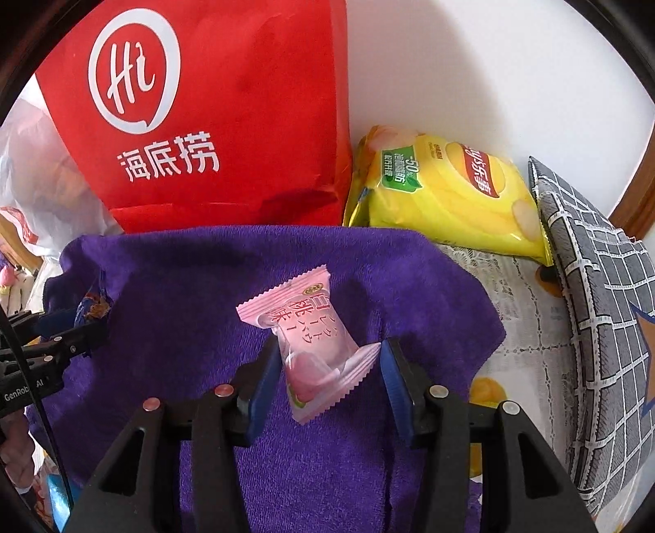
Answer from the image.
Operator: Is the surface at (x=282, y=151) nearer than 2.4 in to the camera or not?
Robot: nope
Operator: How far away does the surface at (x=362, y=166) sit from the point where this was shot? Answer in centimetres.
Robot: roughly 17.4 cm
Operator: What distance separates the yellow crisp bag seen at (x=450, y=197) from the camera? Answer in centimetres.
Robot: roughly 15.7 cm
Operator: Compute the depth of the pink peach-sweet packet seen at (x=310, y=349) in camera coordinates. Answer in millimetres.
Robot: roughly 113 mm
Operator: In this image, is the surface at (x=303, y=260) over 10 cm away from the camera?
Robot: yep
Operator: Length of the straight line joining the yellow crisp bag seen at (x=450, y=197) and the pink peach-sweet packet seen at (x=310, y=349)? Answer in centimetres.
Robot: roughly 13.7 cm
